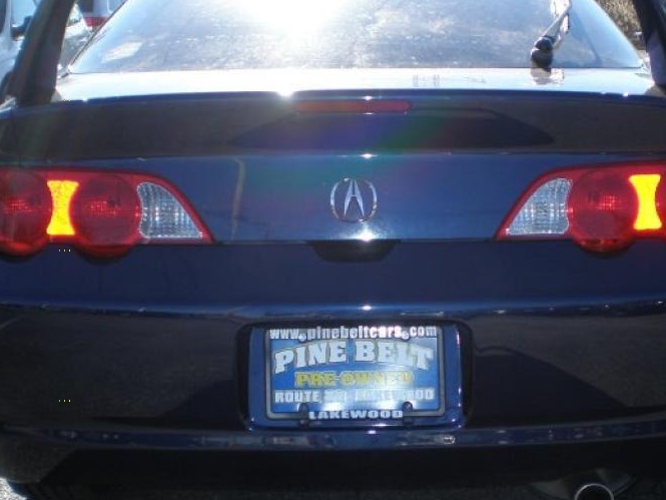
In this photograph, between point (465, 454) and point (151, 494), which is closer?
point (465, 454)

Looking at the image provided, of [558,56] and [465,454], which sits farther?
[558,56]

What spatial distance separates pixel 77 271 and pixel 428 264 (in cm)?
73

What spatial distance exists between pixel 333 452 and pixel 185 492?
3.39 feet

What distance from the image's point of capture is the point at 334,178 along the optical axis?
2.56 meters

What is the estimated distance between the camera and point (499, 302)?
253cm

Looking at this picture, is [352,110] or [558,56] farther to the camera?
[558,56]

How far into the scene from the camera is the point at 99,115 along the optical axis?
8.83ft

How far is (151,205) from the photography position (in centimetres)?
262

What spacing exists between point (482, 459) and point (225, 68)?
46.6 inches

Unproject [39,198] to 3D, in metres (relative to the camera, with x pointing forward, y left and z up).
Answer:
(2.69, 0.62, 0.11)

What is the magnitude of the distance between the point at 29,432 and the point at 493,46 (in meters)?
1.52

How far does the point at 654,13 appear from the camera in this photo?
308 centimetres

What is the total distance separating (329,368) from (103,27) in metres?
1.73

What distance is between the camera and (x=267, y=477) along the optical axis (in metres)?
2.63

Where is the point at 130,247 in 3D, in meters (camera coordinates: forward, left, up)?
(2.62, 0.42, 0.00)

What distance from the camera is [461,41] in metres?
3.31

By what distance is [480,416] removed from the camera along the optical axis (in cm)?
257

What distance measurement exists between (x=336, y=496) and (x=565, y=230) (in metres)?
1.21

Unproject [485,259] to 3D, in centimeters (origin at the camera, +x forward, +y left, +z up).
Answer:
(255, -31, -2)

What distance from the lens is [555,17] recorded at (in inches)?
144
